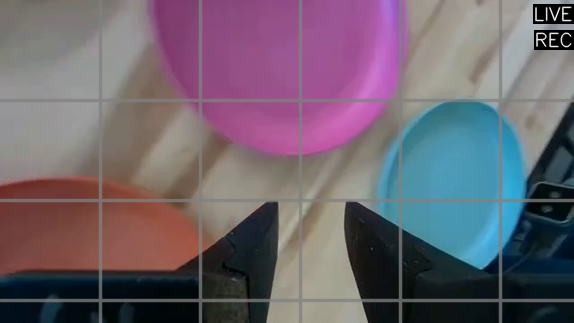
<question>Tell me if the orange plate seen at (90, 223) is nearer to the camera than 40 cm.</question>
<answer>yes</answer>
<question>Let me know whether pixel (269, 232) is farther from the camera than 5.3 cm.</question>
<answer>yes</answer>
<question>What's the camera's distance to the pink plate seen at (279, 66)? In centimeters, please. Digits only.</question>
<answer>23.4</answer>
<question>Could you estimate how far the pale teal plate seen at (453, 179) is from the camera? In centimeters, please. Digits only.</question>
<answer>30.8</answer>
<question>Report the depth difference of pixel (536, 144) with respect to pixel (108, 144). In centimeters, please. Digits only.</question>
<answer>14.4</answer>
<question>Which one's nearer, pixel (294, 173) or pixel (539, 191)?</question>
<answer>pixel (294, 173)</answer>
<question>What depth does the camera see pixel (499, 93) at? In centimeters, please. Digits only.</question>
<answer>31.8</answer>
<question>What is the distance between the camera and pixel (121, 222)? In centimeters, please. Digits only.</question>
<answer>20.6</answer>
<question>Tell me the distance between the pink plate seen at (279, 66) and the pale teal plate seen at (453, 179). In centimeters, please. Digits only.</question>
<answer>21.9</answer>
